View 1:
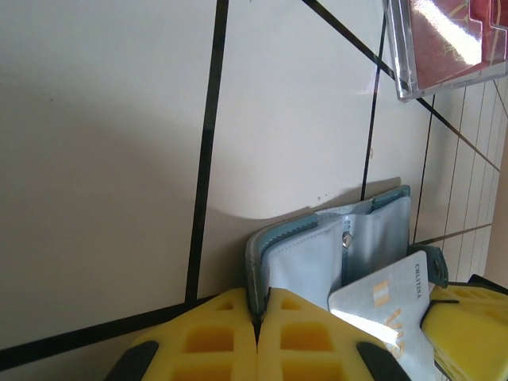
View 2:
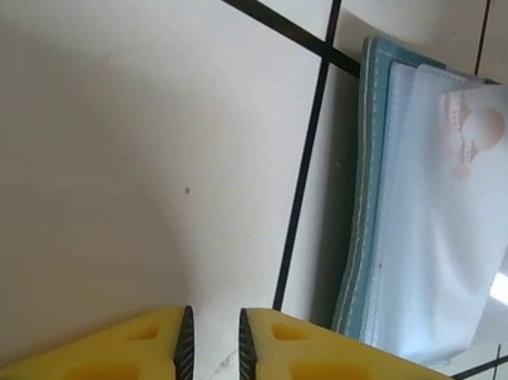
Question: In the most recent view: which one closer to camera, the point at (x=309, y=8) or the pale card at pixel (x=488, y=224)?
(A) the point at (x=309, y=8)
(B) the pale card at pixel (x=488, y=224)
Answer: (A)

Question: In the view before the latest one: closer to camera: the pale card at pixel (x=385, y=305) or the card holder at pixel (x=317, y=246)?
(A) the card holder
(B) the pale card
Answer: (A)

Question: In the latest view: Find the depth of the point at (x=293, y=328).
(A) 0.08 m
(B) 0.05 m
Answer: (A)

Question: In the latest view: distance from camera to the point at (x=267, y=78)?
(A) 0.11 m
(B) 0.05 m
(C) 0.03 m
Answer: (A)

